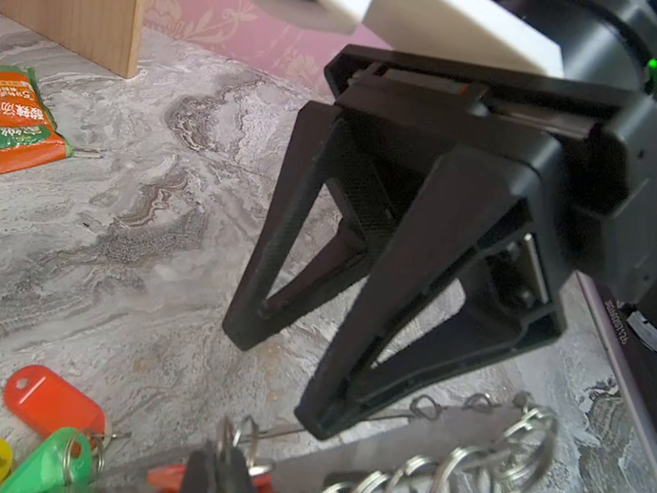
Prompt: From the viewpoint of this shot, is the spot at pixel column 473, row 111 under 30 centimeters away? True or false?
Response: true

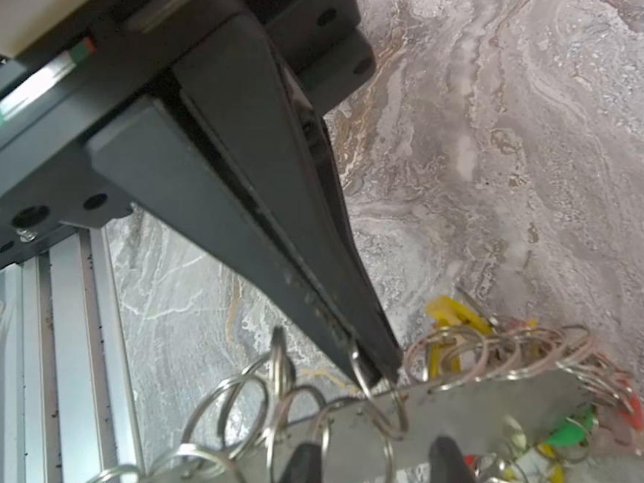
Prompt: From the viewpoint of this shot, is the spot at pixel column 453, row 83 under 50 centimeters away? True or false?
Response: true

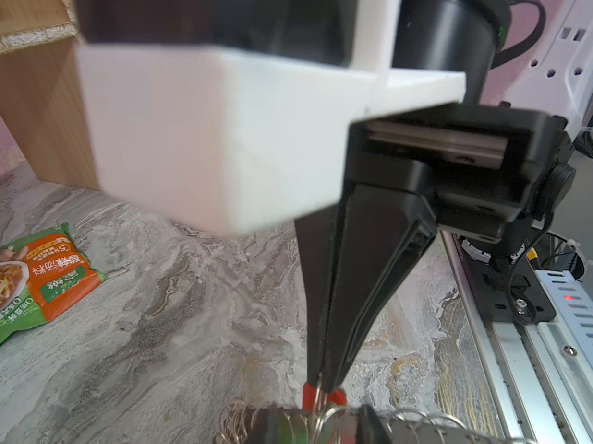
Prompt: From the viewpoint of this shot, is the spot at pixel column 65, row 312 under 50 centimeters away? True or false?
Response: true

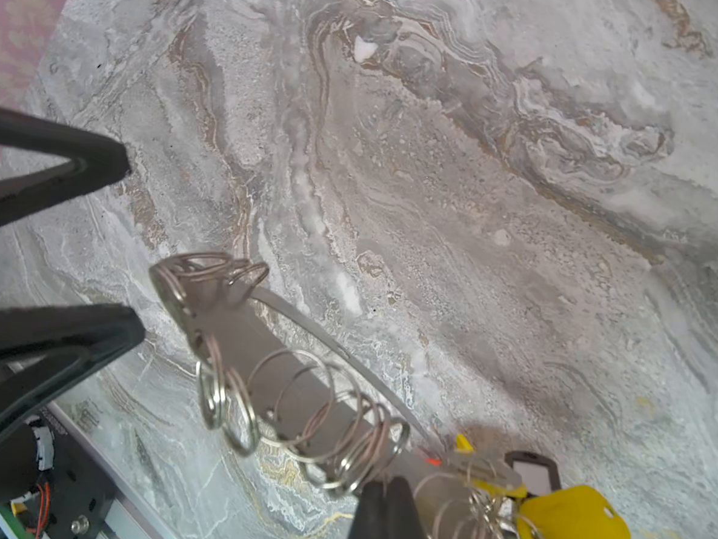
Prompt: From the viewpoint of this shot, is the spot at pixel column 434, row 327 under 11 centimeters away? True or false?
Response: false

